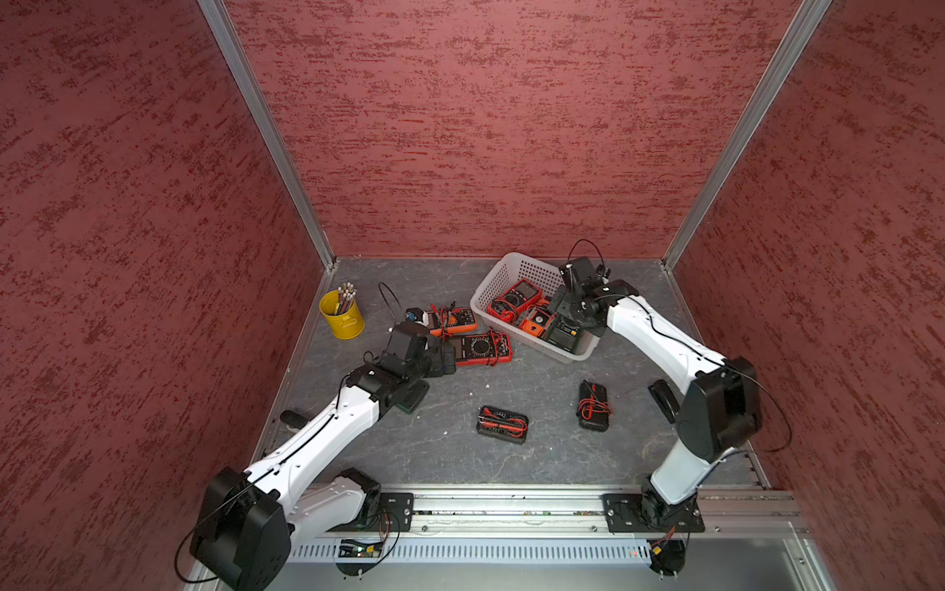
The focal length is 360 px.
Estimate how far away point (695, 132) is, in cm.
92.6
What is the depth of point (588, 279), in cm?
69.5
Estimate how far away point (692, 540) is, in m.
0.720
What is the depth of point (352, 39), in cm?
76.4
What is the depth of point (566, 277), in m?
0.723
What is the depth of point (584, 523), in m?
0.746
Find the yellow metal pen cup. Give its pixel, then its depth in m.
(349, 325), 0.972 m
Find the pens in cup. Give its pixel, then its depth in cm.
(347, 291), 91.2 cm
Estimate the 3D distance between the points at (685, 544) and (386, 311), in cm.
92.0
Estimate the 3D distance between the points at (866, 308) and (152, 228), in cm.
124.2
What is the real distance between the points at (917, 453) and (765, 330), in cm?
33.7
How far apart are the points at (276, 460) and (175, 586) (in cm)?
50.5
